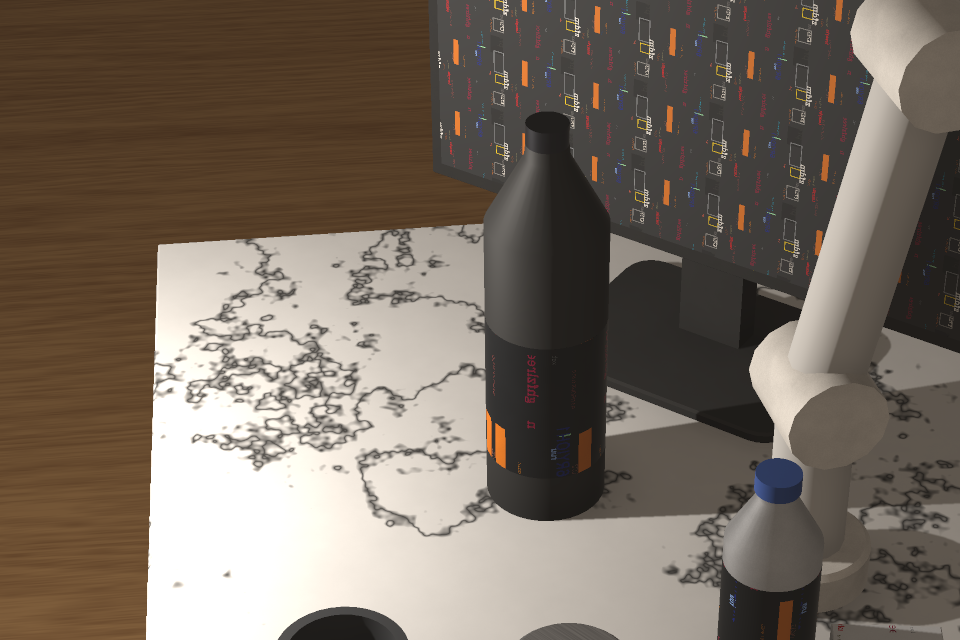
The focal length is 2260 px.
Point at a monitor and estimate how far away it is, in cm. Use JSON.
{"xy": [691, 169], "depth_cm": 173.9}
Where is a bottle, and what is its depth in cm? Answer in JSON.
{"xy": [771, 561], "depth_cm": 142.7}
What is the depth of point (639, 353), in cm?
181.3
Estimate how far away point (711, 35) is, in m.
1.666
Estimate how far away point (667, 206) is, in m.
1.771
